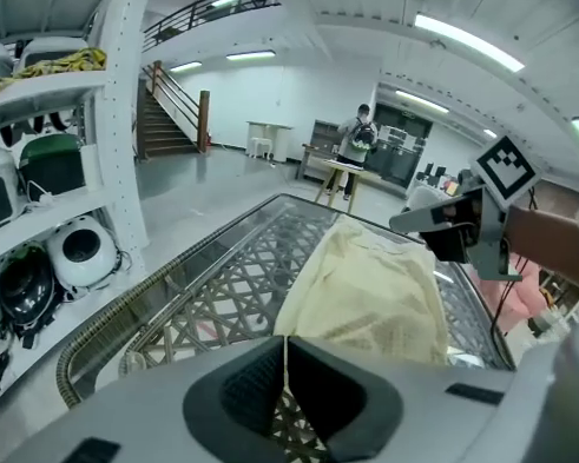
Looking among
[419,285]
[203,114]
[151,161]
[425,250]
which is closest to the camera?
[419,285]

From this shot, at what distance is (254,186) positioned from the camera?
2.54 metres

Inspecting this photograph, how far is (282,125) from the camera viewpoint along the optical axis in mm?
3457

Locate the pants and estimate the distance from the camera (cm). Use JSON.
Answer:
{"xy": [372, 292], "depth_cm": 24.0}

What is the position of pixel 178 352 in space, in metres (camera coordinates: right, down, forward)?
(-0.108, 0.117, 0.131)

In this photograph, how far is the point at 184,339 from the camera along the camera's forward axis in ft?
0.48

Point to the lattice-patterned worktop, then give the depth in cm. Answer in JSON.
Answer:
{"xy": [206, 292], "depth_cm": 20.6}

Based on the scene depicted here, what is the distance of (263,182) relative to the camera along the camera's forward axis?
281.4 cm

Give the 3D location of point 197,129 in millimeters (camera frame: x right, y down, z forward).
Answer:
(-1856, -2167, 3197)

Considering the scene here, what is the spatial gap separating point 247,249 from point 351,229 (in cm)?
25.6

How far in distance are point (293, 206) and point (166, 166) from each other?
282.2cm

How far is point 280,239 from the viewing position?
35.5cm

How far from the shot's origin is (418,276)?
0.870 feet

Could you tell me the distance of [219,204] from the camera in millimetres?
1820

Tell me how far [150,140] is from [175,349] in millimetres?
3756

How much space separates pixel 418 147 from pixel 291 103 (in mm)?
3899

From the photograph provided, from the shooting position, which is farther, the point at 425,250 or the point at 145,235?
the point at 145,235

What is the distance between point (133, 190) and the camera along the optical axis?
89.5 cm

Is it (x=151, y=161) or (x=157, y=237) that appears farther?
(x=151, y=161)
